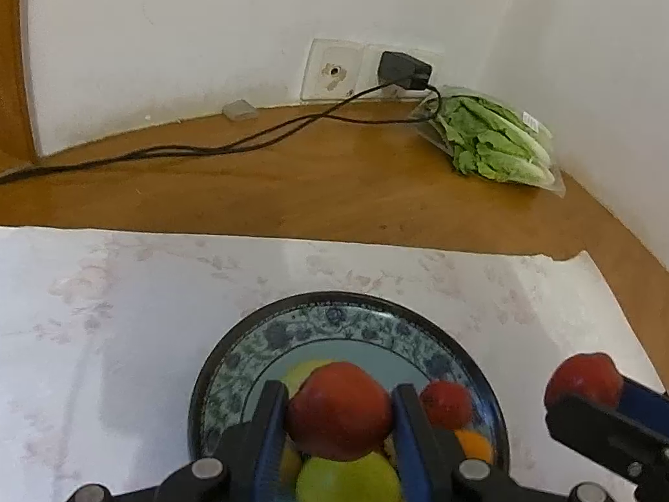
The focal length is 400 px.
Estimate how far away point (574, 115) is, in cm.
55.2
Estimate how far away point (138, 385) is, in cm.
19.2
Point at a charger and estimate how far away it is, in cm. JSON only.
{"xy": [403, 70], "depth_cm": 46.7}
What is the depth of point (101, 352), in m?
0.198
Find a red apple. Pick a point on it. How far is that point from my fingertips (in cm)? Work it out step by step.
Where the fingertips would meet: at (333, 394), depth ~ 13.1 cm
Red apple: at (339, 416), depth ~ 10.0 cm
Ahead = object depth - fingertip depth = 10.0 - 13.1 = -3.1 cm
Right of the fingertips ~ 0.2 cm
Down from the fingertips ~ -0.2 cm
Total distance = sqrt(ahead**2 + right**2 + down**2) = sqrt((-3.1)**2 + 0.2**2 + (-0.2)**2) = 3.1 cm
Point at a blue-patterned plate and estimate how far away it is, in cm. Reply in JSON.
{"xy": [326, 318], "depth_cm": 24.1}
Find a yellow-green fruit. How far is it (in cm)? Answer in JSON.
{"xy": [348, 497], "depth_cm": 14.2}
